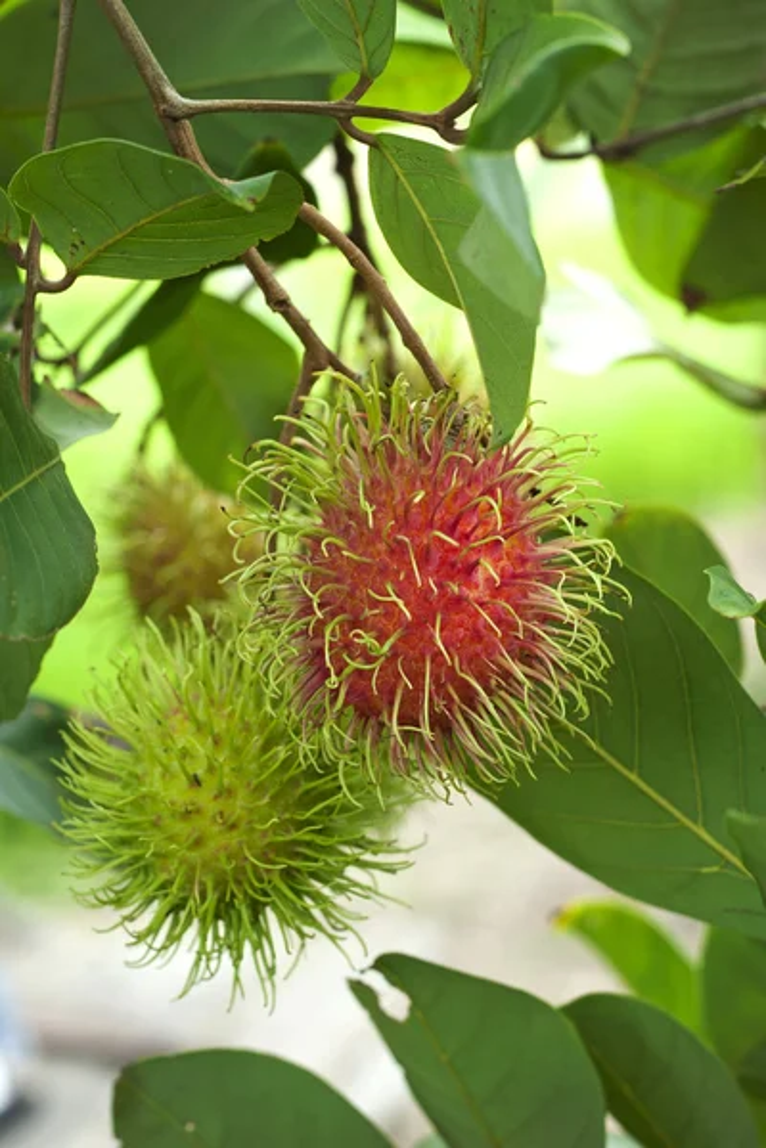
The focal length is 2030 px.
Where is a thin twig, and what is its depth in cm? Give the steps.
Location: (366, 249)
Edges: (337, 136), (387, 377)
Apparent span = √((387 - 337)² + (377 - 136)²) = 246 px
Real span ≈ 4.6 cm
Depth = focal length · real span / apparent span = 2030 · 4.6 / 246 = 38.0 cm
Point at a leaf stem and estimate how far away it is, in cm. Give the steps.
Location: (324, 108)
Edges: (163, 100), (462, 111)
Apparent span = √((462 - 163)² + (111 - 100)²) = 299 px
Real span ≈ 4.3 cm
Depth = focal length · real span / apparent span = 2030 · 4.3 / 299 = 29.2 cm
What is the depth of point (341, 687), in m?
0.309
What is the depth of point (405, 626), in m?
0.311
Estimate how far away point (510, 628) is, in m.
0.315
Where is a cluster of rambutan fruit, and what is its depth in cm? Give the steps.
Location: (328, 666)
Edges: (121, 919), (529, 431)
Apparent span = √((529 - 121)² + (919 - 431)²) = 636 px
Real span ≈ 10.2 cm
Depth = focal length · real span / apparent span = 2030 · 10.2 / 636 = 32.6 cm
